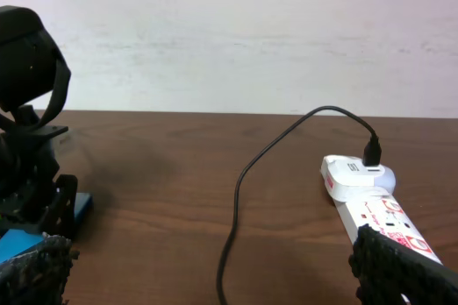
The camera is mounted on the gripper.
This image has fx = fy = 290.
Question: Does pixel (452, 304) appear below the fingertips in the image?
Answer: Yes

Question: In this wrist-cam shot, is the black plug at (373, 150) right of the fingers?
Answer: Yes

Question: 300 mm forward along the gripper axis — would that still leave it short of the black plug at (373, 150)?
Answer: No

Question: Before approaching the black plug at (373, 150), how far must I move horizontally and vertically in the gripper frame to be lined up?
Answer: Right 193 mm; down 57 mm

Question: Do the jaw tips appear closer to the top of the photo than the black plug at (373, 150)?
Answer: No

